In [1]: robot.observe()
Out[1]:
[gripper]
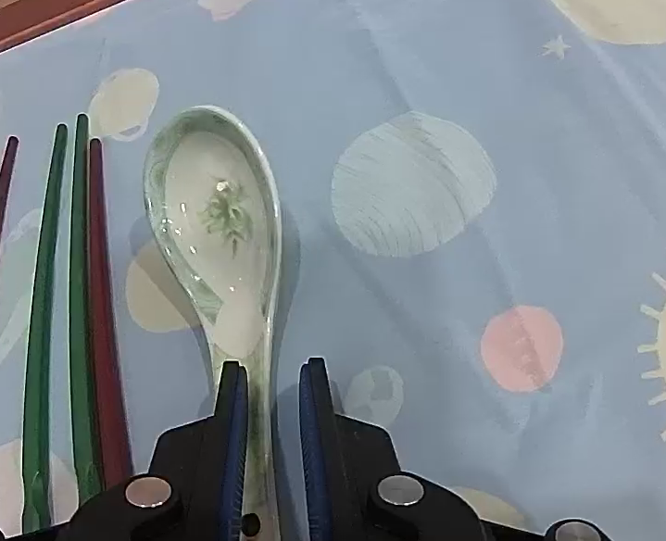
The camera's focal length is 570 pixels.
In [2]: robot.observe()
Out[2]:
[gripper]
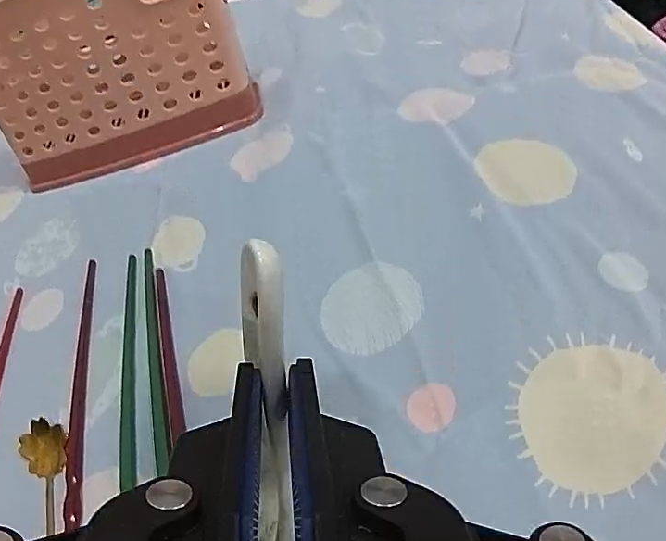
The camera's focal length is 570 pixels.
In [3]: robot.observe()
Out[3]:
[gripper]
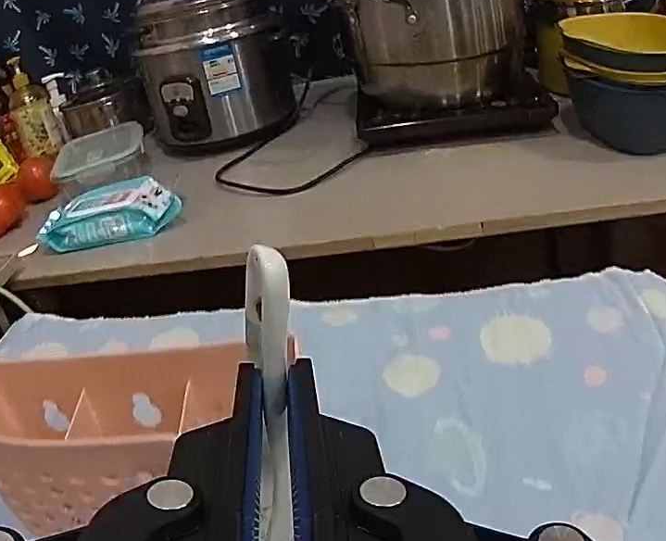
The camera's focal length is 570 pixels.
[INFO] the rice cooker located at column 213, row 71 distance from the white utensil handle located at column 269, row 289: 0.780 metres.
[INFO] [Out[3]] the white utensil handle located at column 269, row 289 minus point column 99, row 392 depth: -0.188 metres.
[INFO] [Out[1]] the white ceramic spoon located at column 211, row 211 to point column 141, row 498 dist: 0.096 metres.
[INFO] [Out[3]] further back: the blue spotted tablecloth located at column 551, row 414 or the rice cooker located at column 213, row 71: The rice cooker.
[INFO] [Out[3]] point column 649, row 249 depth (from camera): 0.721 metres.
